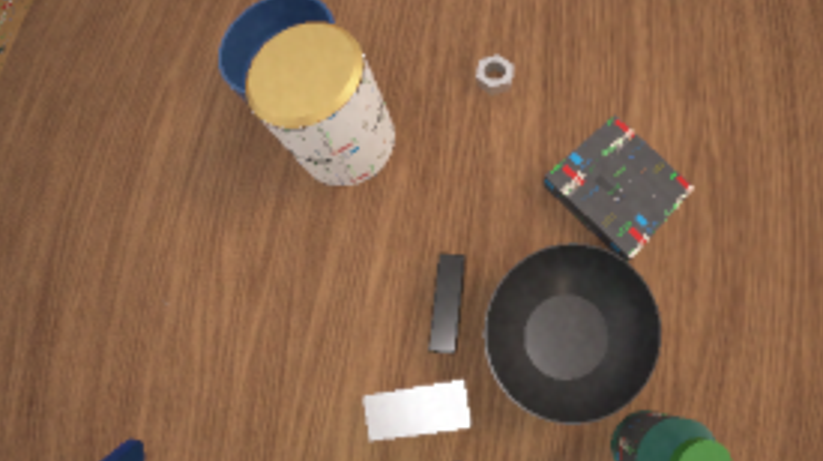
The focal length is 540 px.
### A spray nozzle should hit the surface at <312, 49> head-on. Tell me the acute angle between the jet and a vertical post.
0 deg.

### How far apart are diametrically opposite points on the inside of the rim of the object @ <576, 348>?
10.8 centimetres.

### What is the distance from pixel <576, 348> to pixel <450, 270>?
9.9 centimetres.

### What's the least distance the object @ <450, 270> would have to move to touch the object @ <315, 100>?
7.9 centimetres.

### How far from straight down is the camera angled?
17 deg.

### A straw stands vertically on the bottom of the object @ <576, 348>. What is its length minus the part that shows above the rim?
3.8 centimetres.

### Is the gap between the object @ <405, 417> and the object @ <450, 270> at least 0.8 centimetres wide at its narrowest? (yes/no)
Yes.

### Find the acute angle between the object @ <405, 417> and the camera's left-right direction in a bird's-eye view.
9 deg.

